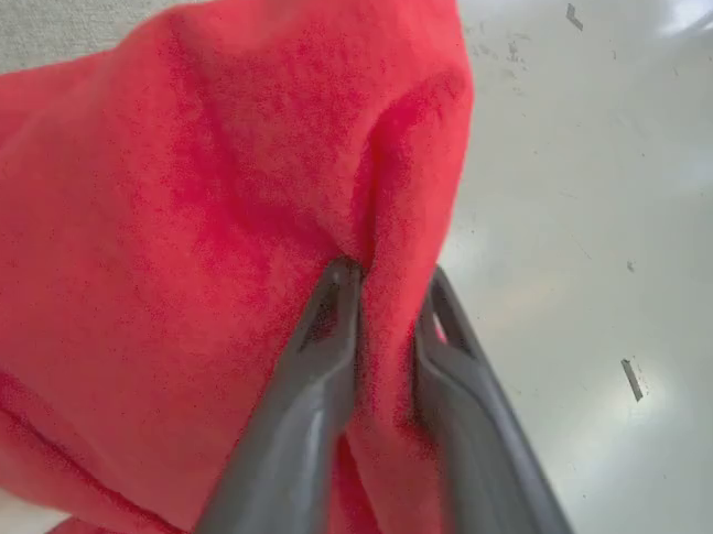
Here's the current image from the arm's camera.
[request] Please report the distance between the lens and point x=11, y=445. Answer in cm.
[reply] 14.1 centimetres
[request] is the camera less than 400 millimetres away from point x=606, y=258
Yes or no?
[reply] No
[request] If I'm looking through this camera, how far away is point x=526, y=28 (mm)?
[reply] 917 millimetres
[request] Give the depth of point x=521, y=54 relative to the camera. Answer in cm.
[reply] 89.6 centimetres
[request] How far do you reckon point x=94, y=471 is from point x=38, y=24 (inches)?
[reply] 6.2 inches
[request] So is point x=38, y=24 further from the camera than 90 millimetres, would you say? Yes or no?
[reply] Yes
